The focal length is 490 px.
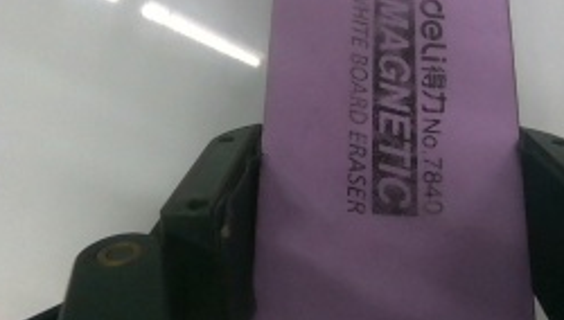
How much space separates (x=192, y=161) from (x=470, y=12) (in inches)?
2.80

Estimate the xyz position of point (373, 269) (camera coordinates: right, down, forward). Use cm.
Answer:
(1.5, 1.7, 7.8)

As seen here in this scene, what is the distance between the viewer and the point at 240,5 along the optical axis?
13.0 cm

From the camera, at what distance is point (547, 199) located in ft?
0.239

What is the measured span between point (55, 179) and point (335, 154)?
7.2 centimetres

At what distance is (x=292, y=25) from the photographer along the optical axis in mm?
86

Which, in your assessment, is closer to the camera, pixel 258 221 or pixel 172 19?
pixel 258 221

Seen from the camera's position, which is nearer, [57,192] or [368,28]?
[368,28]

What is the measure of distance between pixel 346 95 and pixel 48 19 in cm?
8.7

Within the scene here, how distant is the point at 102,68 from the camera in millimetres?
126

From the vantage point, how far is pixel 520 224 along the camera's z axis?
78 millimetres

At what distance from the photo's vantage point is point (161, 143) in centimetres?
12.2

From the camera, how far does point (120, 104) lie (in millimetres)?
124

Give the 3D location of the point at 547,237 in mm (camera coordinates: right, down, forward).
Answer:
(42, 12, 74)

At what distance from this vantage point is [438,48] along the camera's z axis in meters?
0.083

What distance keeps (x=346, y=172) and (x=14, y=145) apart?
83 millimetres

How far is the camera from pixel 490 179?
0.260 feet

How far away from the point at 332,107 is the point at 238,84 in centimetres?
4.8

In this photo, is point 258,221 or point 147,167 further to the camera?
point 147,167

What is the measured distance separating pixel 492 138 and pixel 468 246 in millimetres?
19

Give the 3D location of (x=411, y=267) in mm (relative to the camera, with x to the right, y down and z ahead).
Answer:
(21, 17, 77)
